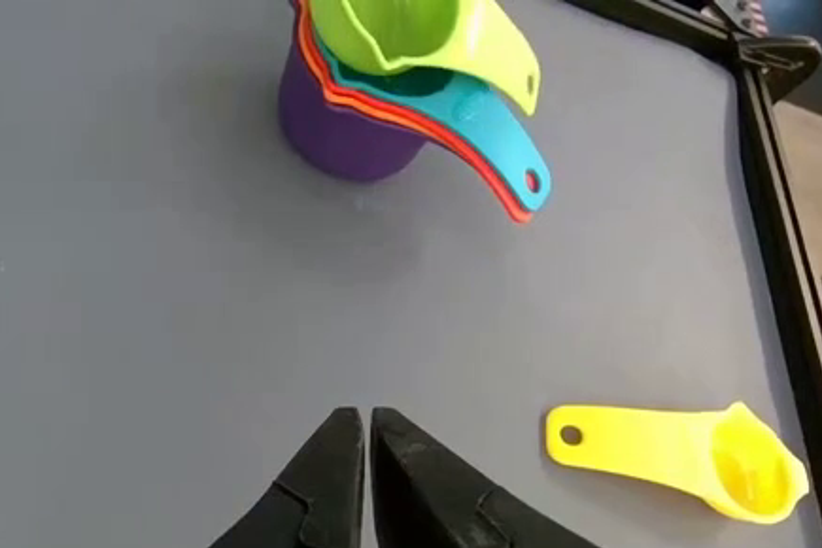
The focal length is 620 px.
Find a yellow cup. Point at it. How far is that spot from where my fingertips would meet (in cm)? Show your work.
Where the fingertips would meet: at (380, 443), depth ≈ 10.9 cm
Yellow cup: at (683, 454), depth ≈ 28.8 cm
Ahead = object depth - fingertip depth = 28.8 - 10.9 = 17.9 cm
Right of the fingertips ≈ 16.0 cm
Down from the fingertips ≈ 3.6 cm
Total distance = √(ahead² + right² + down²) = √(17.9² + 16.0² + 3.6²) = 24.3 cm
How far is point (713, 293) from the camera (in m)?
0.37
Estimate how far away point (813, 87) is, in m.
2.22
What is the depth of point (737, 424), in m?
0.31
